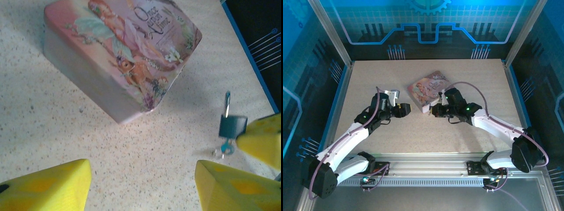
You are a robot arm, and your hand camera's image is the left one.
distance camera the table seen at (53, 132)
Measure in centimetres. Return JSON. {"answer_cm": 23.2}
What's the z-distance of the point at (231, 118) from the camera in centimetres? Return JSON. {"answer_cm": 17.3}
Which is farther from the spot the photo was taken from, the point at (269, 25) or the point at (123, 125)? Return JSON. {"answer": "point at (269, 25)"}
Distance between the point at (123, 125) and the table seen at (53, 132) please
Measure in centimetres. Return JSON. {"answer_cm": 10.6}
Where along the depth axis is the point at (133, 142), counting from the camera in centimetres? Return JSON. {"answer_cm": 28.6}
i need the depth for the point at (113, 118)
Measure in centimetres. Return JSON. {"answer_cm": 28.0}
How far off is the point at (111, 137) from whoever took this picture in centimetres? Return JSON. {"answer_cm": 27.1}
